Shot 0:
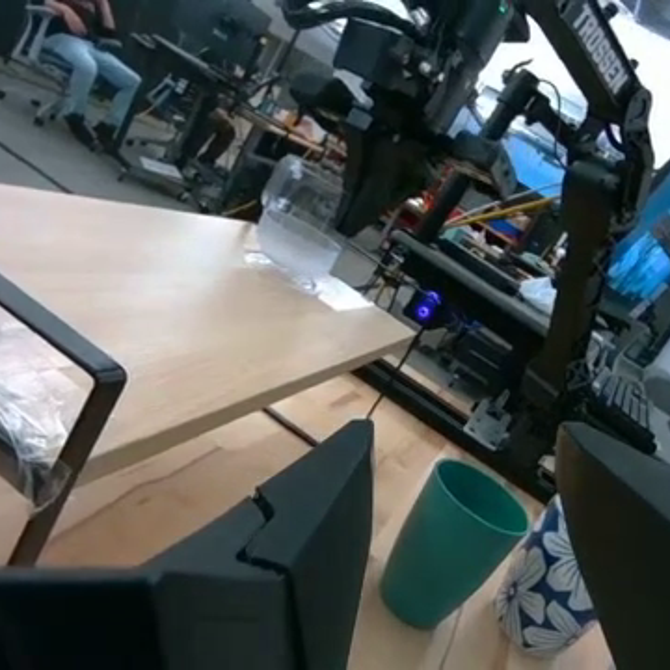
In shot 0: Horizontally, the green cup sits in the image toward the right.
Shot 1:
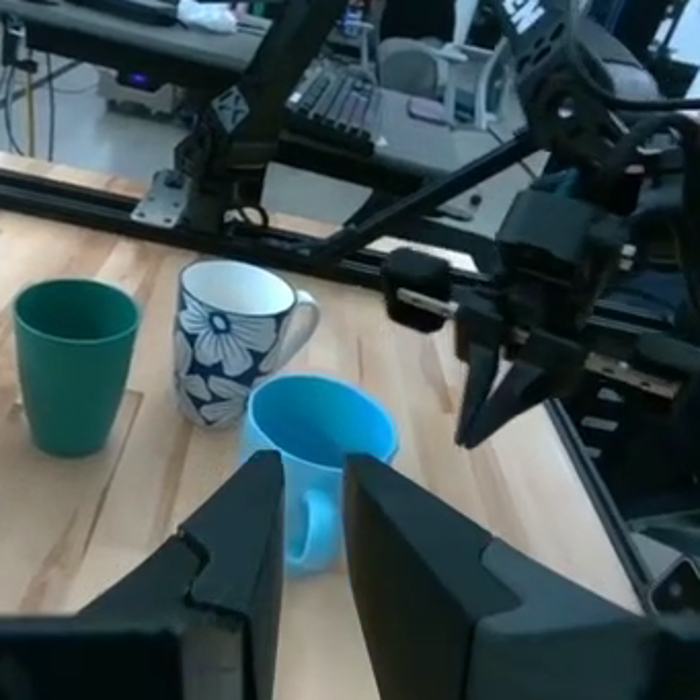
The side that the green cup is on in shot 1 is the left.
